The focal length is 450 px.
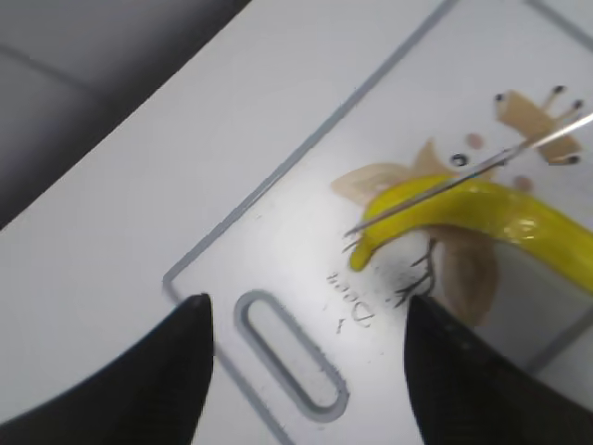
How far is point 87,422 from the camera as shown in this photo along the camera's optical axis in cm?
6.6

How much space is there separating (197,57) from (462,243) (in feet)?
0.850

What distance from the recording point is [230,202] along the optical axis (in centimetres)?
36.7

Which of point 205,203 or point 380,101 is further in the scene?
point 205,203

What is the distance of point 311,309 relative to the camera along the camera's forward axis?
0.341 m

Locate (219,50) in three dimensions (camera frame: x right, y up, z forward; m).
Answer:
(-0.067, 0.132, 0.381)

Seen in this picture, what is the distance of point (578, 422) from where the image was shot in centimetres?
6.6

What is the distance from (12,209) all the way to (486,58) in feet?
1.425

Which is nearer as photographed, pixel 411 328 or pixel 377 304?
pixel 411 328

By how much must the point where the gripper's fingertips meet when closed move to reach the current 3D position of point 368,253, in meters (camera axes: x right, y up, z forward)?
(0.047, 0.000, 0.203)

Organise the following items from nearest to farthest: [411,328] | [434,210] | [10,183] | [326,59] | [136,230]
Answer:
[411,328] < [434,210] < [326,59] < [136,230] < [10,183]

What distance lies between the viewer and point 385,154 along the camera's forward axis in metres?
0.338

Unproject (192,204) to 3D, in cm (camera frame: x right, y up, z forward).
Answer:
(-8.9, 0.3, 37.6)

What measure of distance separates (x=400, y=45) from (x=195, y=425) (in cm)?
30.8

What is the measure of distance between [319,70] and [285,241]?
13.7 centimetres

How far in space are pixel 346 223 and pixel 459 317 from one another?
0.102 meters

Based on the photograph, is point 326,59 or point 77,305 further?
point 77,305

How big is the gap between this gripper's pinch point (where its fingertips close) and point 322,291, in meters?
0.223

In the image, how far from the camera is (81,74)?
1.240 feet

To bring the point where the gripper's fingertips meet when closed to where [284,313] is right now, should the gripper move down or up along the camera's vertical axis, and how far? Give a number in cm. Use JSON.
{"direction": "down", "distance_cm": 4.8}

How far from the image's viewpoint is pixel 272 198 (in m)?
0.356

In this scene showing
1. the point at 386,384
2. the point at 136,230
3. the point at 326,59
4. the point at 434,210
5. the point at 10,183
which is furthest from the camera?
the point at 10,183

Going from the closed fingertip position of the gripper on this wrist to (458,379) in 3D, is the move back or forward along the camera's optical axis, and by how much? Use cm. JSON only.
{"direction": "back", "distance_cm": 3.6}

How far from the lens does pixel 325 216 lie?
1.131 ft

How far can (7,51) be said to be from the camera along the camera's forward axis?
12.59 inches

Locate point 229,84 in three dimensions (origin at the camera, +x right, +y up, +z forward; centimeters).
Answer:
(-5.8, 10.2, 37.6)

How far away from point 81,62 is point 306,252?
23.7cm
